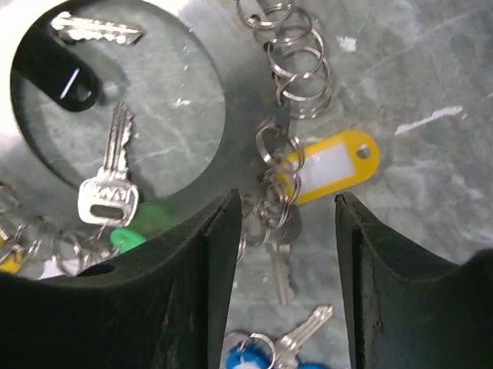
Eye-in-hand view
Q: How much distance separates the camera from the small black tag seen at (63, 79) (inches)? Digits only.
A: 6.1
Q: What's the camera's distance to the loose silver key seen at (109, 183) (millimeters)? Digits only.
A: 174
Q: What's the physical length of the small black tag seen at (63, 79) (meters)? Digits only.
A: 0.038
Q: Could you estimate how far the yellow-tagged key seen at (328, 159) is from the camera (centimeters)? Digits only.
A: 16.7
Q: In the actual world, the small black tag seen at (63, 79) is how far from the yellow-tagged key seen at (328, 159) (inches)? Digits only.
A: 4.4
